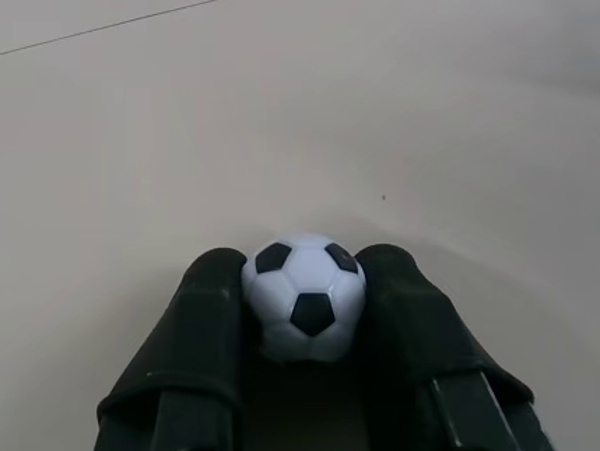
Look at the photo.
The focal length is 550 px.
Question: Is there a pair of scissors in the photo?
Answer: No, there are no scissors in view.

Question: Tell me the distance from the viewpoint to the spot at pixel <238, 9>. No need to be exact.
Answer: around 16 centimeters

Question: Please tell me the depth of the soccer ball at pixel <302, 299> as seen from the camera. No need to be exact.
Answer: around 8 centimeters

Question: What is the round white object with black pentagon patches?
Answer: A toy soccer ball

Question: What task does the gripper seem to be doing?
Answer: Grasping a small ball

